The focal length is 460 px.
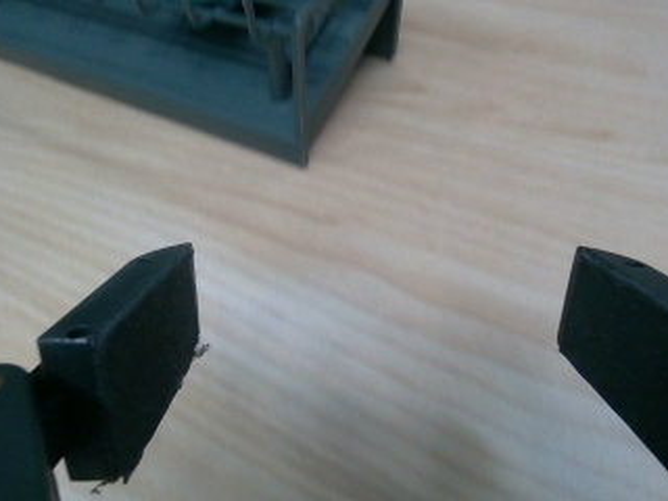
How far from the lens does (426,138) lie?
0.640 ft

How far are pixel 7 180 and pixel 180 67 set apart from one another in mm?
86

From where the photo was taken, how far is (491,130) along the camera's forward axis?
19.8 cm

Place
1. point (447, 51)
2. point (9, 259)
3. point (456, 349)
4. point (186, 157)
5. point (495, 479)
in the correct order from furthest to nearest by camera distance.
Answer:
point (447, 51), point (186, 157), point (9, 259), point (456, 349), point (495, 479)

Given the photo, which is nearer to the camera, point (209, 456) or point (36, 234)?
point (209, 456)

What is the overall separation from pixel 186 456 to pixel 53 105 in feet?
0.605

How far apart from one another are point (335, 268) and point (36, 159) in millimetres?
140

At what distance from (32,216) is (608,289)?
0.188m

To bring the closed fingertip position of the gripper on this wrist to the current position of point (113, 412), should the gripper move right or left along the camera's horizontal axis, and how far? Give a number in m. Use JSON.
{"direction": "left", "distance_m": 0.039}

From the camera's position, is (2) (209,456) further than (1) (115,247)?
No

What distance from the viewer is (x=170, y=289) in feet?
0.255

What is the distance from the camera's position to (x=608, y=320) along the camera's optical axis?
3.06 inches

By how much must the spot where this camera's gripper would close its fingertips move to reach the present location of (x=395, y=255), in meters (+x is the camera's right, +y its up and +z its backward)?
(0.013, 0.005, -0.045)

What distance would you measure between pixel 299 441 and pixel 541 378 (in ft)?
0.232

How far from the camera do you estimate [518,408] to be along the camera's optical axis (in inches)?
4.92

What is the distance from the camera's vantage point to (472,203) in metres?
0.171

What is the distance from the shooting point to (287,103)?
7.18 inches

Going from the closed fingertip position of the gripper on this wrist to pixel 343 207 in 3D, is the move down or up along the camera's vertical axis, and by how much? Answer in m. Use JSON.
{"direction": "up", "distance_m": 0.023}

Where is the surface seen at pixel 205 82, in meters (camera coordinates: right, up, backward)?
(-0.055, 0.072, -0.194)

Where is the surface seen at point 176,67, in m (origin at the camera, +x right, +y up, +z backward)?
(-0.070, 0.081, -0.200)

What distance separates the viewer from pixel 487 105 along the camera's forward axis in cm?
20.9

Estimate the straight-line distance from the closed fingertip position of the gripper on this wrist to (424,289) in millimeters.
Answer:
42

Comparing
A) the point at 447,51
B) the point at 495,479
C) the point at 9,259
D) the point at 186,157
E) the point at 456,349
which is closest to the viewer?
the point at 495,479

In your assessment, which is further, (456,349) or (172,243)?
(172,243)

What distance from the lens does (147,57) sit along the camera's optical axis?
206 mm

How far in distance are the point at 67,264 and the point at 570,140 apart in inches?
8.02

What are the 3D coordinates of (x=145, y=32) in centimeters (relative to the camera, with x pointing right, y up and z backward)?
(-8.9, 10.3, -21.3)
